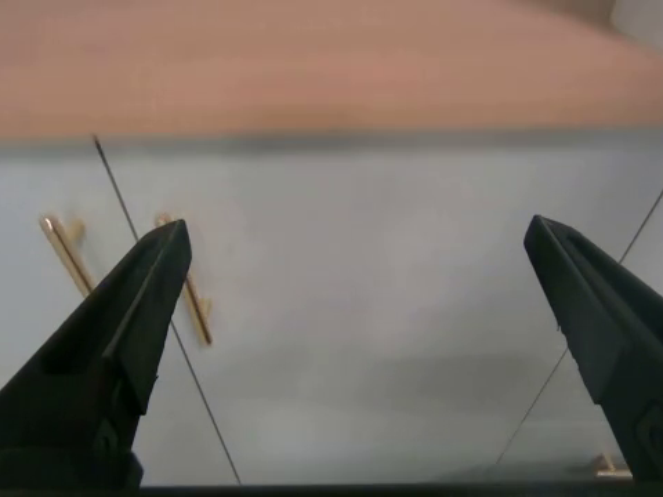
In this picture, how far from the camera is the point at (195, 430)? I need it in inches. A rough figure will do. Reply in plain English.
The camera is 23 in from the point at (195, 430).
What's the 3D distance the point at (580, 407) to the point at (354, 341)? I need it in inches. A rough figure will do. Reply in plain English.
About 14 in, straight-line.
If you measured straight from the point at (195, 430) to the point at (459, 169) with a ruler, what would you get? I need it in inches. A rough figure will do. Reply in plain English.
Approximately 20 in.
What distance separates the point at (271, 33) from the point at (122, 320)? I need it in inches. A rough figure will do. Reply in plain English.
About 14 in, straight-line.
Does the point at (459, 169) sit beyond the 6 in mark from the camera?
yes
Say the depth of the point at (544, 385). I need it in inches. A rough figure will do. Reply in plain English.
About 21 in.
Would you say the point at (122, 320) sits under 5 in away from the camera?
yes
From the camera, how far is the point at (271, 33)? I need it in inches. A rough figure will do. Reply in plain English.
It's 15 in away.
